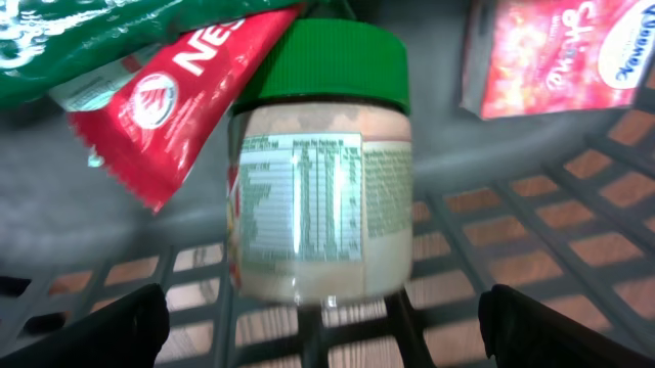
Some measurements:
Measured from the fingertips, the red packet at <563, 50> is 139 millimetres away.
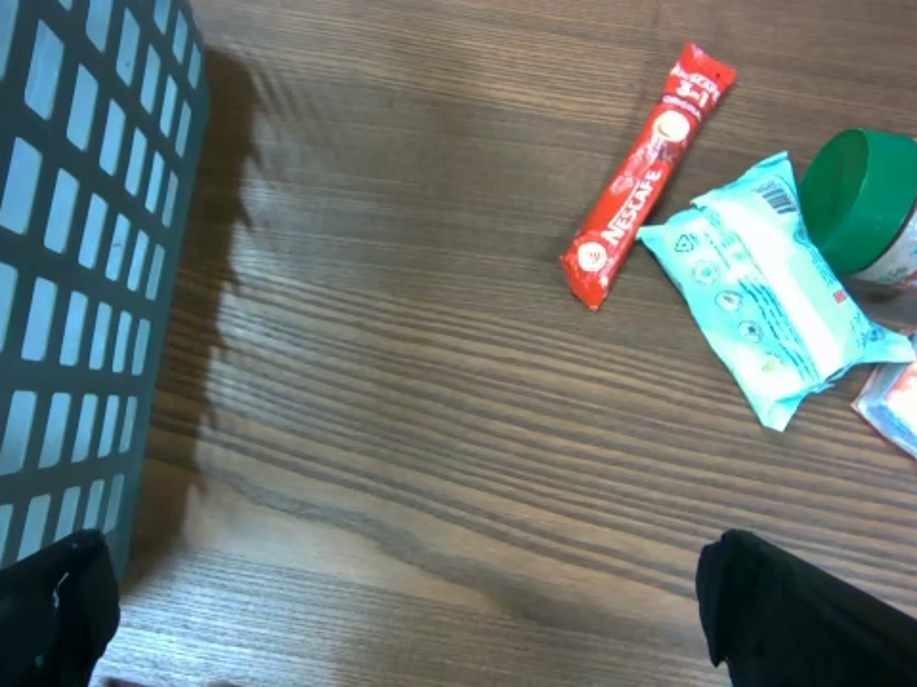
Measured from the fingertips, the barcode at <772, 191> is 292 millimetres away.
